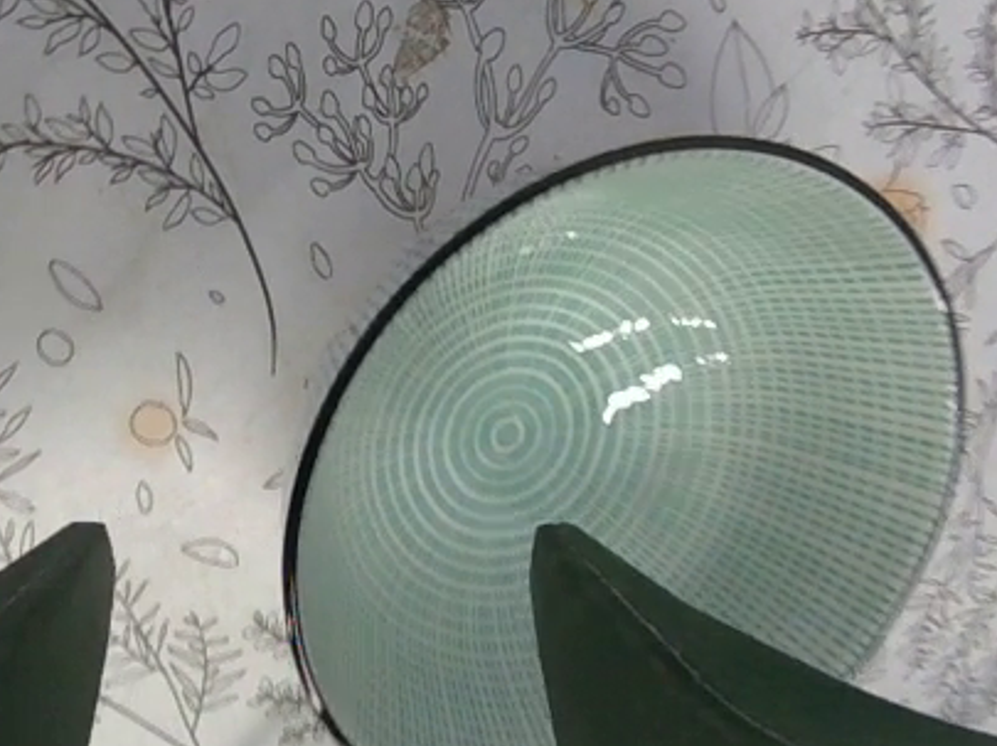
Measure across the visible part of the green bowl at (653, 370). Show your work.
True size ≈ 10.9 cm
Edge pixels: (297, 633), (943, 301)
Size in pixels = √((943 − 297)² + (633 − 301)²) = 726 px
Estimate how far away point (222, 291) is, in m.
0.19
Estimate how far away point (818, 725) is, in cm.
7.5
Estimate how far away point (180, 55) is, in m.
0.17
